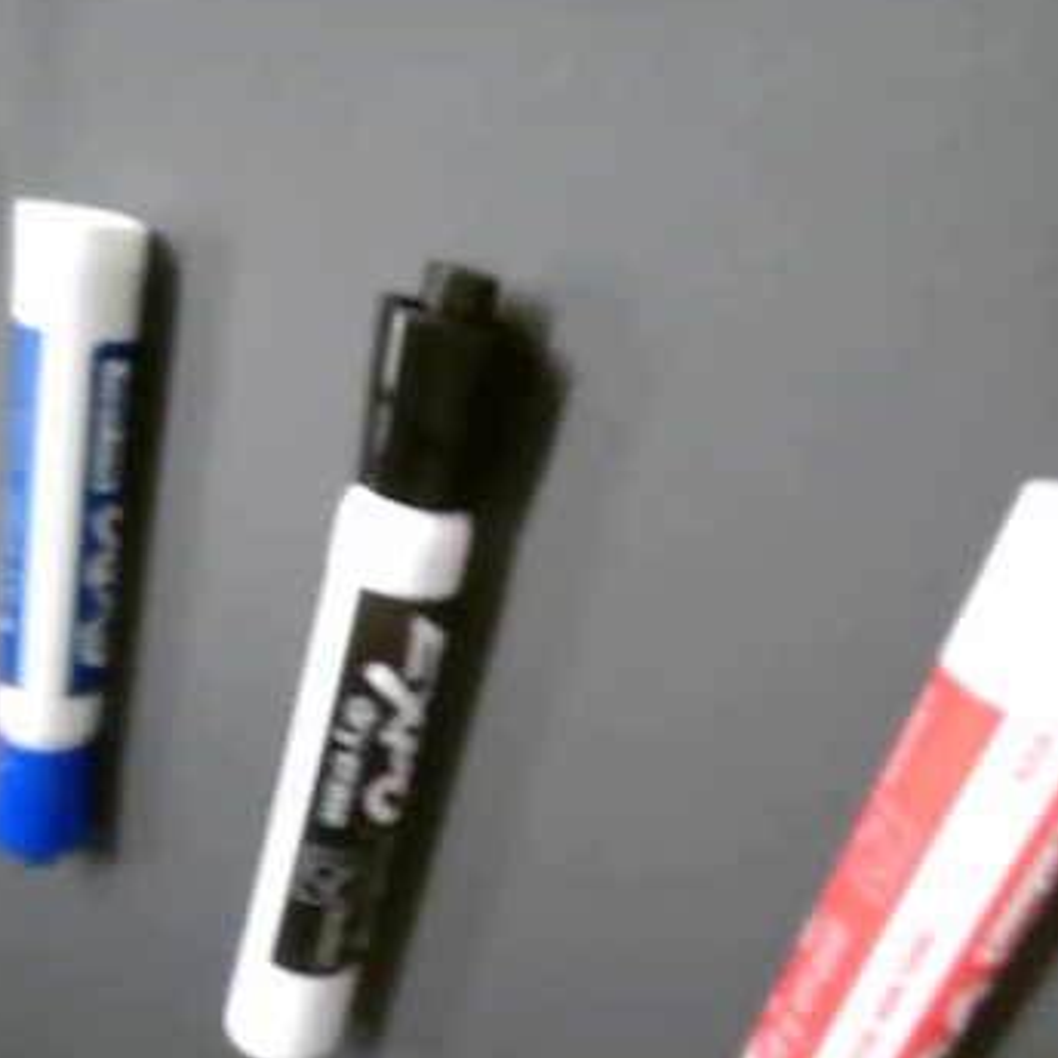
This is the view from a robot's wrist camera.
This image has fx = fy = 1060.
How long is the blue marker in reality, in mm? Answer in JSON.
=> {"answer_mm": 112}
